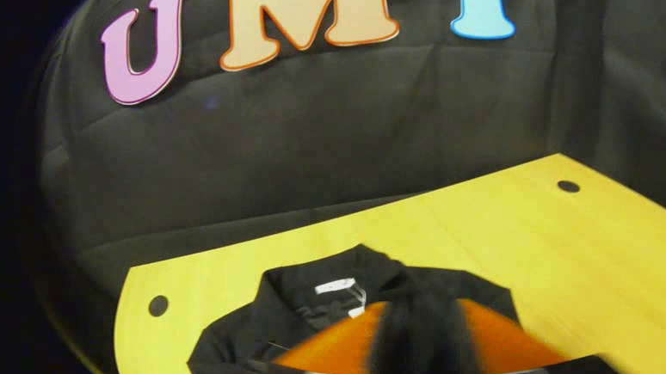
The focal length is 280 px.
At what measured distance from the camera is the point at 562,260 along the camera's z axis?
0.898 feet

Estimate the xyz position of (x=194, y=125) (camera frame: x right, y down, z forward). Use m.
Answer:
(-0.293, -0.135, 0.498)

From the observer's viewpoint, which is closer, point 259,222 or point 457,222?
point 457,222

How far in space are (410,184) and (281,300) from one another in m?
0.43

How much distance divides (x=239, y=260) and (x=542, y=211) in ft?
1.77

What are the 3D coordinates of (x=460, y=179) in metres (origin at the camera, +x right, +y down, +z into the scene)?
(0.304, -0.022, 0.604)

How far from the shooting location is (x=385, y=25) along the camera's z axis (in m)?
0.43

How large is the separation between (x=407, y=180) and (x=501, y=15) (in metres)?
0.49

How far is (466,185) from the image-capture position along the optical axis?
51.4cm

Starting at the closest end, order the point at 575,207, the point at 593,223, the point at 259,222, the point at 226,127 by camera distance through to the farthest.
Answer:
the point at 593,223
the point at 575,207
the point at 226,127
the point at 259,222

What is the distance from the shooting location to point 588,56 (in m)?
0.34

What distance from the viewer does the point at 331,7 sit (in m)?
0.41

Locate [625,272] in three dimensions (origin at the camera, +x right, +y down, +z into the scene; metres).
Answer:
(0.398, 0.147, 0.198)

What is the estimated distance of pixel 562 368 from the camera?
0.142ft

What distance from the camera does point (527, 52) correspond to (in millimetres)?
410

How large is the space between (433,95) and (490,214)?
30.6 cm

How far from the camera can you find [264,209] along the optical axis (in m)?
0.61

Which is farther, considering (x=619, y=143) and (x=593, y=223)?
(x=619, y=143)

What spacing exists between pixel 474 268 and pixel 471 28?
1.713 ft

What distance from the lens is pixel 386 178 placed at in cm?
61.2

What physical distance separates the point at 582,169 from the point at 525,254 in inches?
16.08

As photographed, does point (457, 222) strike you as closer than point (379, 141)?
Yes

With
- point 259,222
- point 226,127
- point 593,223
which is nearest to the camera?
point 593,223
